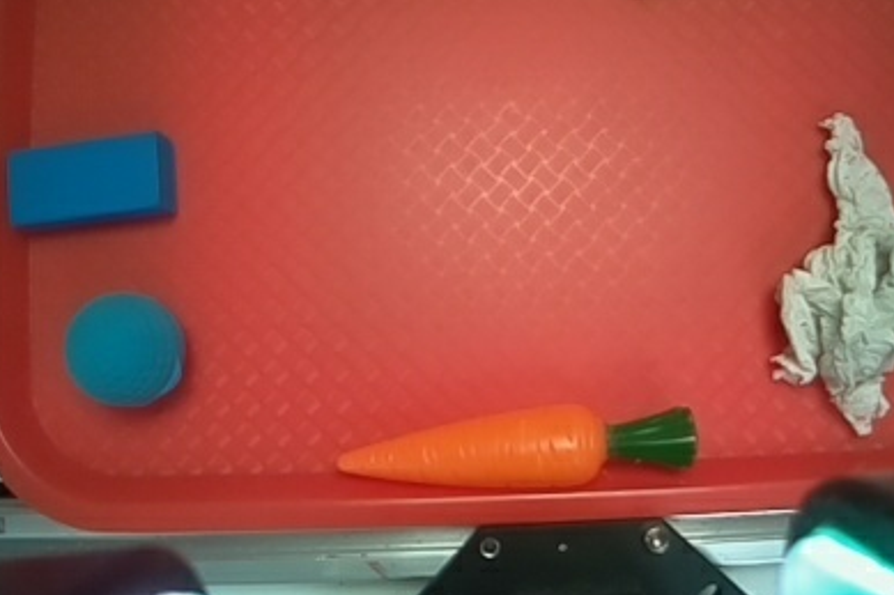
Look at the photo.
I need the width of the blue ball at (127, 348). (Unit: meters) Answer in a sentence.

The blue ball at (127, 348) measures 0.041 m across.

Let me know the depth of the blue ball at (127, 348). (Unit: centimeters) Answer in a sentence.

Measured from the camera, the blue ball at (127, 348) is 26.3 cm away.

